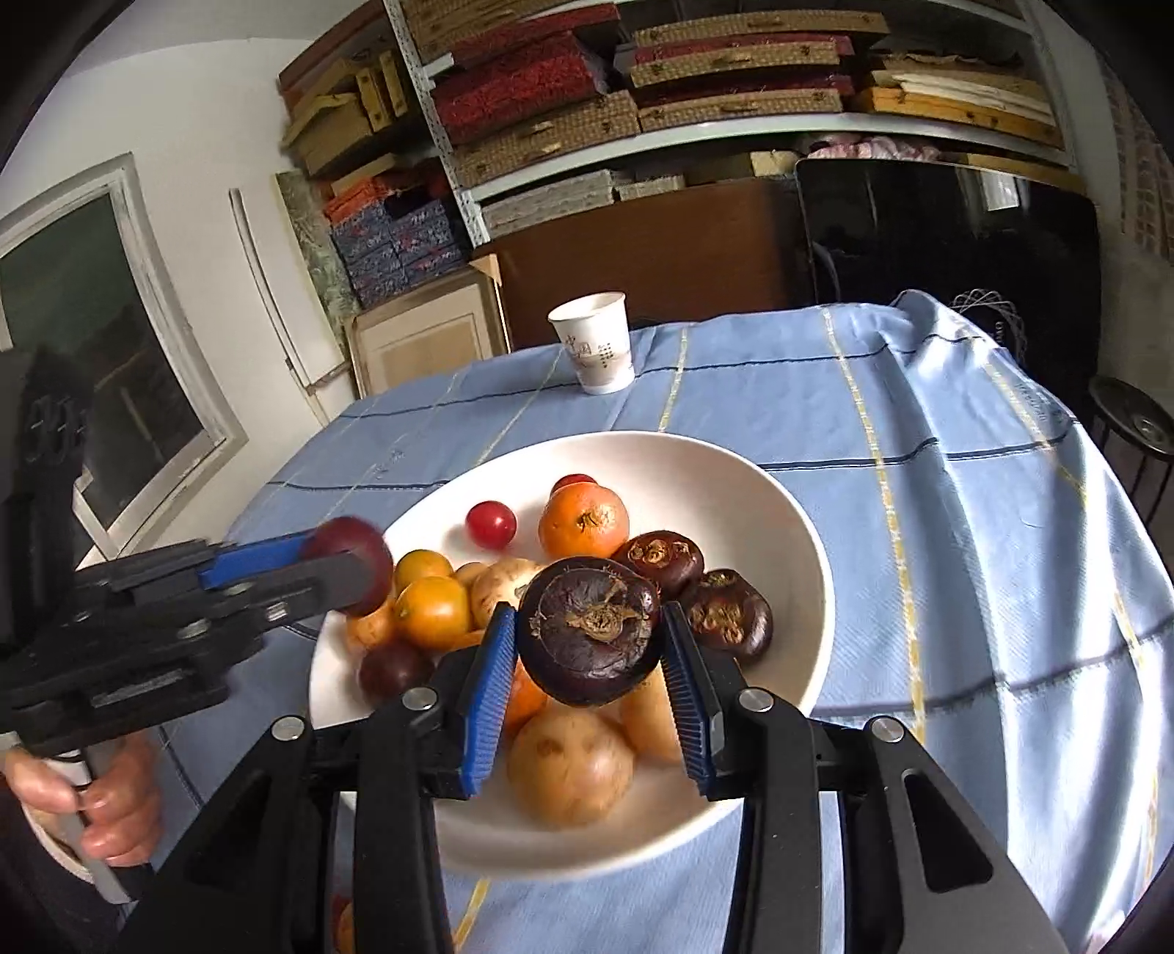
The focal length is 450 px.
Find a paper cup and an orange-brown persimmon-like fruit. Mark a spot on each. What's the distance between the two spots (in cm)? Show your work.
Paper cup: pixel (593, 323), depth: about 37.4 cm
Orange-brown persimmon-like fruit: pixel (585, 518), depth: about 21.4 cm
Gap across the image: about 16.3 cm
Depth gap = 37.4 - 21.4 = 16.0 cm
Distance = sqrt(gap across the image^2 + depth gap^2) = sqrt(16.3^2 + 16.0^2) = 22.8 cm
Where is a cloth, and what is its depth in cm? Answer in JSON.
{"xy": [972, 597], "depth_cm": 14.5}
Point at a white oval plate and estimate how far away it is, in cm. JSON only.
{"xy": [695, 488], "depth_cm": 24.9}
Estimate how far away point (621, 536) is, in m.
0.221
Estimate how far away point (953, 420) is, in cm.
24.3
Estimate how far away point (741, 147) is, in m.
0.883
